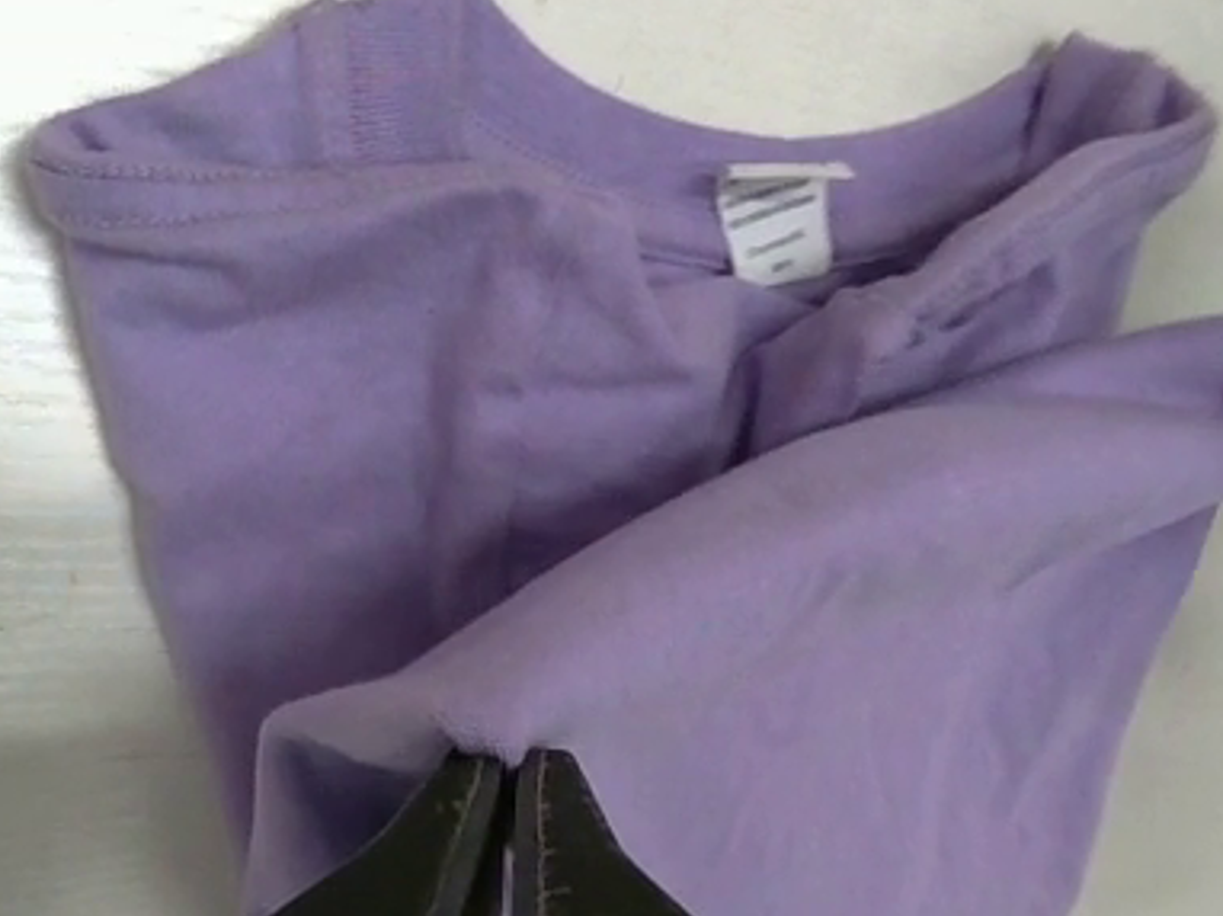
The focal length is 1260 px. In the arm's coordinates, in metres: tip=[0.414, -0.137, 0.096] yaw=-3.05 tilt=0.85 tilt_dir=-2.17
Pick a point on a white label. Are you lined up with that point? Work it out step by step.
White label: at (782, 212)
Where the gripper would land if lowered vertically: (260, 635)
Gap right in the image: about 0.115 m
Gap up in the image: about 0.070 m
Image right, in the arm's axes = (cos(yaw), sin(yaw)) = (cos(-3.05), sin(-3.05)) = (-0.996, -0.091)
Image up, in the arm's axes = (-sin(yaw), cos(yaw)) = (0.091, -0.996)
Move = gap right * image right + gap up * image up = 0.115 * (-0.996, -0.091) + 0.070 * (0.091, -0.996) = (-0.108, -0.080) m
Target = tip + move = (0.414, -0.137) + (-0.108, -0.080) = (0.306, -0.217) m
Distance to move = sqrt((-0.108)^2 + (-0.080)^2) = 0.134 m
Lined up (within 0.02 m)? 0.134 >= 0.02, so no
